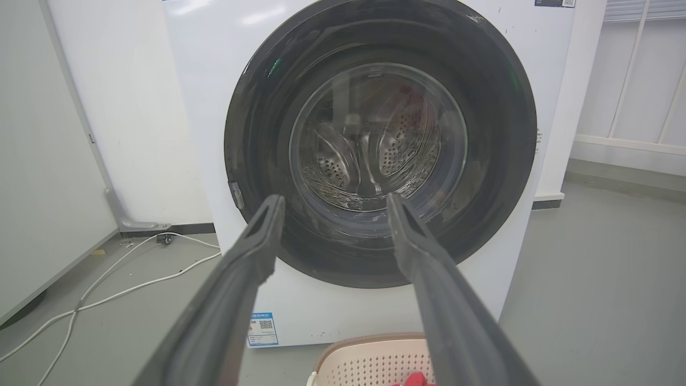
depth from camera for point (x=407, y=364)
Reply in plain English. Looks like 53 cm.
depth from camera for point (x=447, y=89)
Reply in plain English. Looks like 40 cm.
depth from camera for point (x=289, y=110)
Reply in plain English. Looks like 41 cm.
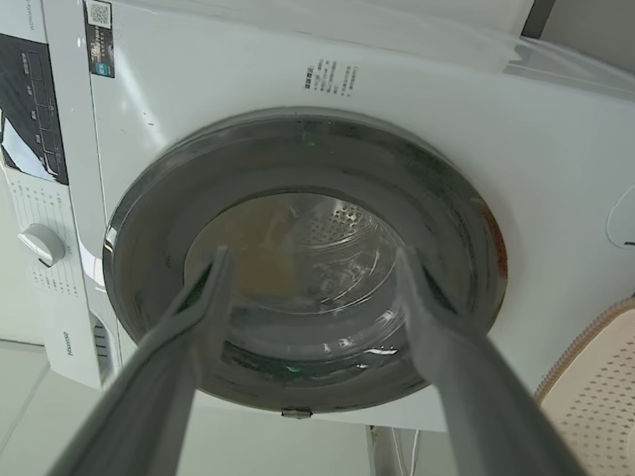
depth from camera for point (x=247, y=181)
Reply in plain English. Looks like 42 cm.
depth from camera for point (x=254, y=470)
Reply in plain English. Looks like 130 cm.
depth from camera for point (x=505, y=220)
Reply in plain English. Looks like 49 cm.
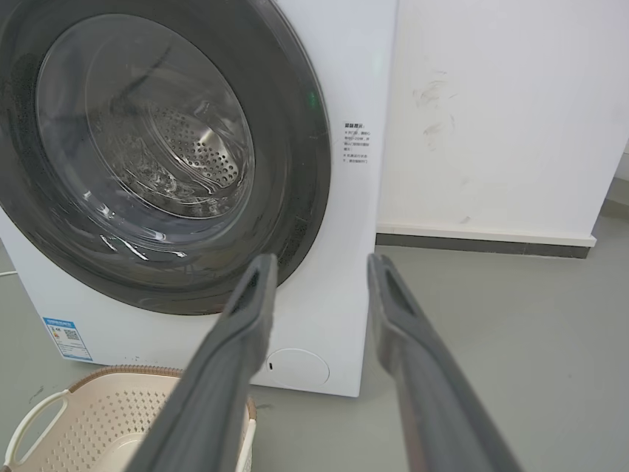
depth from camera for point (x=2, y=66)
Reply in plain English. Looks like 43 cm.
depth from camera for point (x=567, y=82)
Reply in plain English. Looks like 89 cm.
depth from camera for point (x=127, y=174)
Reply in plain English. Looks like 56 cm.
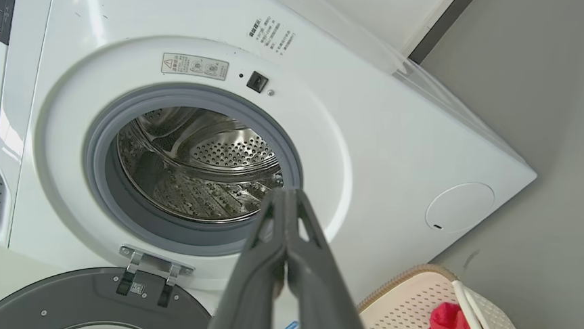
depth from camera for point (x=95, y=227)
Reply in plain English. Looks like 58 cm.
depth from camera for point (x=436, y=318)
Reply in plain English. Looks like 53 cm.
depth from camera for point (x=36, y=87)
Reply in plain English. Looks like 41 cm.
